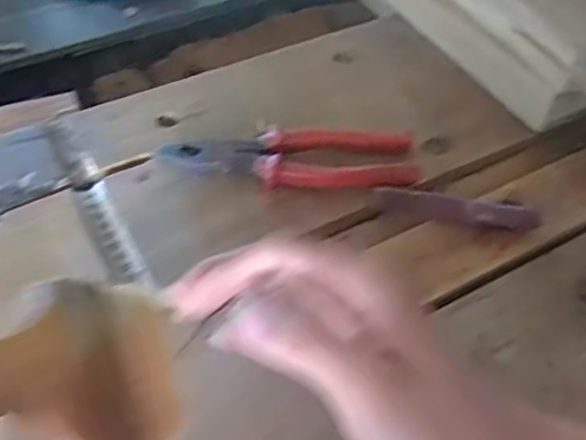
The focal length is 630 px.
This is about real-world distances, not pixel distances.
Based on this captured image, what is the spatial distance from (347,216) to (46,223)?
205 mm

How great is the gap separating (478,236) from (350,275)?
0.669ft

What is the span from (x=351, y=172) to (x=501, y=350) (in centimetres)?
15.1

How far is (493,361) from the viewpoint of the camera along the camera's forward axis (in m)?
0.364

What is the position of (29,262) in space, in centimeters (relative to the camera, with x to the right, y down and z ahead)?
(-16.6, 2.6, 39.6)

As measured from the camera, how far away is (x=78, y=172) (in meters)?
0.457

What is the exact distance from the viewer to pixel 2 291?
0.377 m

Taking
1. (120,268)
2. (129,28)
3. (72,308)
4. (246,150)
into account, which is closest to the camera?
(72,308)

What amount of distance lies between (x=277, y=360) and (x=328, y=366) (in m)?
0.018

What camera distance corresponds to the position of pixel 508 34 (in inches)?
17.66

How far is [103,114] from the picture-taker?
0.497 meters

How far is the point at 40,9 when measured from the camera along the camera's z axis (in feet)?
2.389

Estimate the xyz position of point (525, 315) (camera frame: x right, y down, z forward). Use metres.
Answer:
(0.142, 0.058, 0.384)

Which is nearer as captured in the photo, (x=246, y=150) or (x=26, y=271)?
(x=26, y=271)

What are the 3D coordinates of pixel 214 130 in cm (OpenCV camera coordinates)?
(-6.2, -7.1, 49.5)

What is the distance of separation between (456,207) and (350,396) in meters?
0.226

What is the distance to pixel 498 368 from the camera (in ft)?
1.184

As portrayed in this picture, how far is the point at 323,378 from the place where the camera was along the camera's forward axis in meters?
0.215

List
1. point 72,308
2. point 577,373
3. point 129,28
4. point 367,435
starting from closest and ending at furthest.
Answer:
point 367,435 → point 72,308 → point 577,373 → point 129,28

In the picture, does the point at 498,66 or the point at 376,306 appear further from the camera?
the point at 498,66

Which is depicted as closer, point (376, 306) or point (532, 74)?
point (376, 306)

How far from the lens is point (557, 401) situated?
34.6 cm

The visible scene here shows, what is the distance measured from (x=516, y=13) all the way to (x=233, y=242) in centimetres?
24.9
